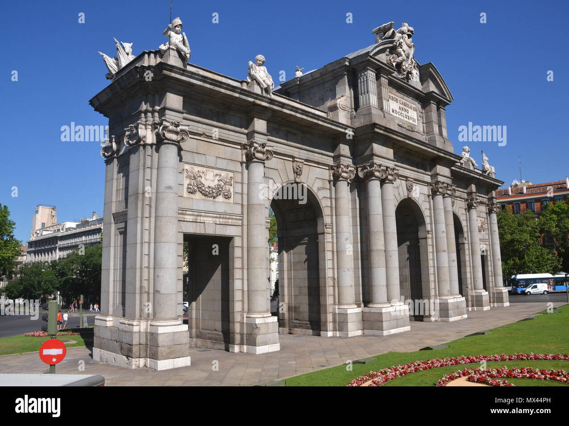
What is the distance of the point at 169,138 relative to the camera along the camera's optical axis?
16.2 metres

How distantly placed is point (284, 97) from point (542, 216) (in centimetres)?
6980

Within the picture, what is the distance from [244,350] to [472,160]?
97.0 feet

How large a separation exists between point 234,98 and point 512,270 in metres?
60.8

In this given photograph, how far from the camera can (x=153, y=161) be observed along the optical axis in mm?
16403

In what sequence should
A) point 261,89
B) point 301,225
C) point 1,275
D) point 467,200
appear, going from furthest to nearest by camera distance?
point 1,275, point 467,200, point 301,225, point 261,89

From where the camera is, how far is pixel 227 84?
17.9 metres

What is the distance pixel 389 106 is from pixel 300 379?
63.5 feet

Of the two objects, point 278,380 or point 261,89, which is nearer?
point 278,380

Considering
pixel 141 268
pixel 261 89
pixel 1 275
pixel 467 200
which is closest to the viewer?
pixel 141 268

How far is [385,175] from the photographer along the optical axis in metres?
24.3

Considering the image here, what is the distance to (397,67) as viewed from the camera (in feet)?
92.7

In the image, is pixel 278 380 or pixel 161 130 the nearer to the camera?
pixel 278 380

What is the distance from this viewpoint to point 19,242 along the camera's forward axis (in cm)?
6164

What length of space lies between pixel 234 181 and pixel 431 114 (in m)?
17.7

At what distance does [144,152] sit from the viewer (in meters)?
16.5

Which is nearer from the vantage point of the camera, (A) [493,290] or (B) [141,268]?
(B) [141,268]

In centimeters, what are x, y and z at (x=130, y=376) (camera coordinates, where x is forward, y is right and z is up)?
(1403, -506, -538)

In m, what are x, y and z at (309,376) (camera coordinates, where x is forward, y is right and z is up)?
(12.66, 0.75, -4.86)

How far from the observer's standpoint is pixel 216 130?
1844cm

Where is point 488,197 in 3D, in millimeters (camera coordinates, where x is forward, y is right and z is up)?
(41261, 19654, 1527)

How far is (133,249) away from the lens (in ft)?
53.1

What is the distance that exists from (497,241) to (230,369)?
3447 centimetres
